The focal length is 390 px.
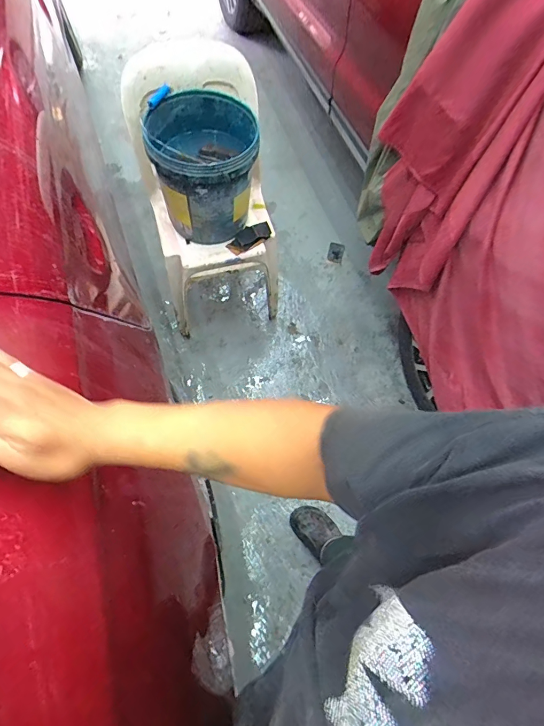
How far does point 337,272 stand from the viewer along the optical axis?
1.832 m

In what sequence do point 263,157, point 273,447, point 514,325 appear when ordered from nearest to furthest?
point 273,447 → point 514,325 → point 263,157

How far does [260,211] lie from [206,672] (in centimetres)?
125.4

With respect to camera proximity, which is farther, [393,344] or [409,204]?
[393,344]

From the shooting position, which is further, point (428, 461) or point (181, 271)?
point (181, 271)

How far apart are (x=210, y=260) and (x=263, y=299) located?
1.543 ft

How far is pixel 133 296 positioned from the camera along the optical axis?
0.965 meters

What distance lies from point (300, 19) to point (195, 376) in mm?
1624

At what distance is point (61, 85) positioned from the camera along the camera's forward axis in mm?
1184

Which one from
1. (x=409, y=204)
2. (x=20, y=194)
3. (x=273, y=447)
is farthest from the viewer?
(x=409, y=204)

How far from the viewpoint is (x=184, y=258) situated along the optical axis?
1.263 metres

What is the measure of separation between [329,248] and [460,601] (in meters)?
1.829

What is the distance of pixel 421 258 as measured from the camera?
1.157m

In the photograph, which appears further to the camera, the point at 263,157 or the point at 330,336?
the point at 263,157

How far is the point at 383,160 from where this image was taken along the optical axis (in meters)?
1.192

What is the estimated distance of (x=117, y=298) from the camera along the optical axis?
2.917 ft

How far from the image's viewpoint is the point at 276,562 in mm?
1285

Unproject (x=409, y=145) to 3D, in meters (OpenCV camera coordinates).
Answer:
(0.378, -0.597, 1.075)

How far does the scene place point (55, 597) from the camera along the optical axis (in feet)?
1.109

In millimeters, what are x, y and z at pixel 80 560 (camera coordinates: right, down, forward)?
(-185, 190, 376)

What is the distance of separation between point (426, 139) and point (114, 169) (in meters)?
1.752

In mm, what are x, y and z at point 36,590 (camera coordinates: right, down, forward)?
(-197, 190, 326)

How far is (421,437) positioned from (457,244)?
95.8 centimetres
